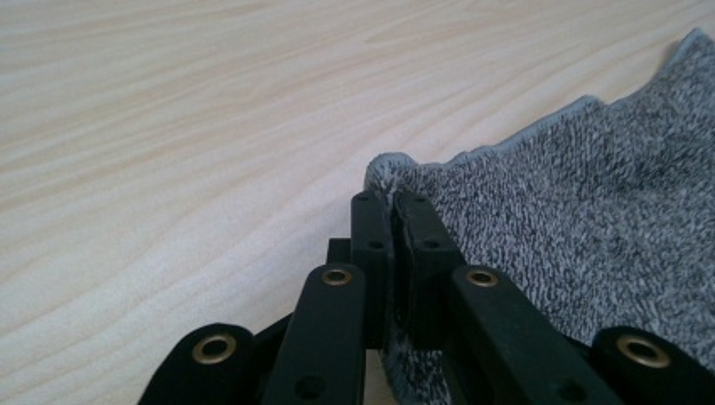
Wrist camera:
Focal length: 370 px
Which lies at a shorter distance from the camera: the point at x=481, y=279 or the point at x=48, y=91?
Answer: The point at x=481, y=279 is closer.
which one closer to camera, the point at x=594, y=140 or the point at x=638, y=299?
Answer: The point at x=638, y=299, I think.
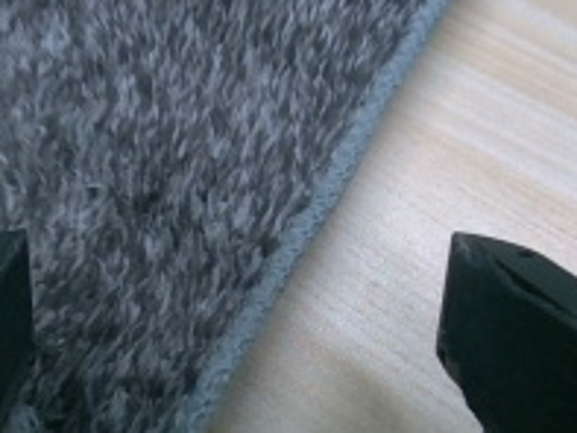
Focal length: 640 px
Which lies at a shorter distance from the camera: the point at x=528, y=36 or the point at x=51, y=109?
Answer: The point at x=51, y=109 is closer.
which one closer to camera, the point at x=411, y=179 or the point at x=200, y=387?
Answer: The point at x=200, y=387, I think.
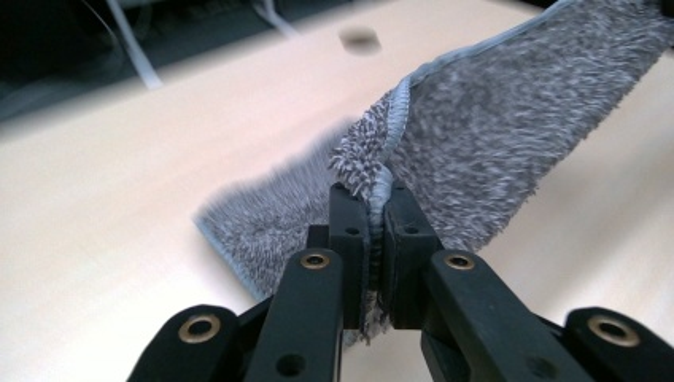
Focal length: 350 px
Which lies at a shorter distance from the camera: the point at x=358, y=166 or the point at x=24, y=29?
Answer: The point at x=358, y=166 is closer.
which one closer to camera, the point at x=487, y=34 or the point at x=595, y=32?
Answer: The point at x=595, y=32, I think.
